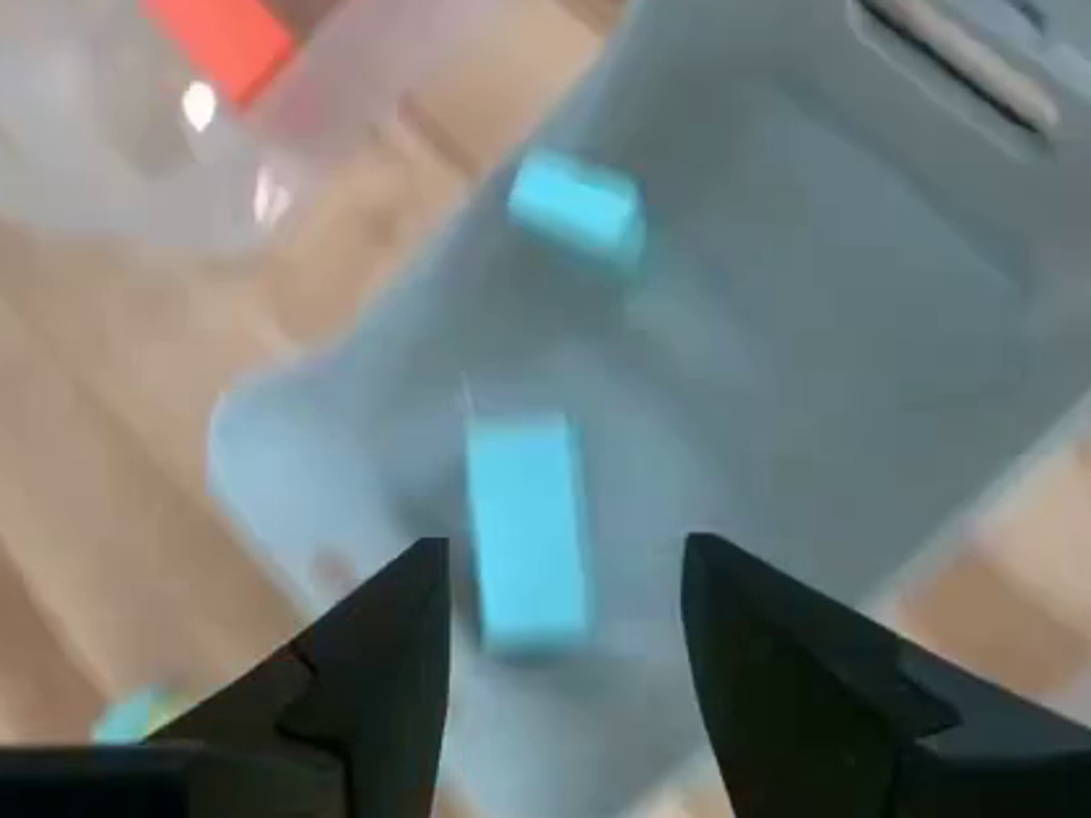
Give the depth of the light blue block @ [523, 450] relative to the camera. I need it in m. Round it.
Roughly 0.24m from the viewpoint.

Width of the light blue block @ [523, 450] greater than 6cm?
no

